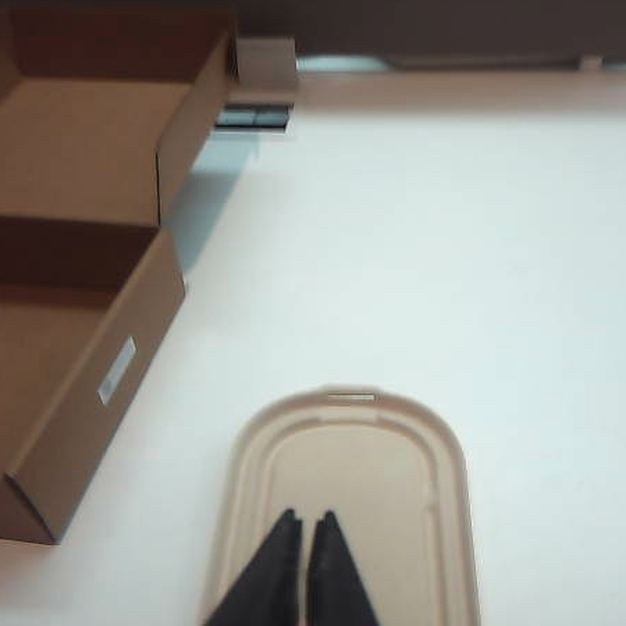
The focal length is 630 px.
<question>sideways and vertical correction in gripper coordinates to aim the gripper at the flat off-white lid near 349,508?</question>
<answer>4 millimeters to the left / 183 millimeters down</answer>
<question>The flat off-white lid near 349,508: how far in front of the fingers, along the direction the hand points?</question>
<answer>156 millimeters</answer>
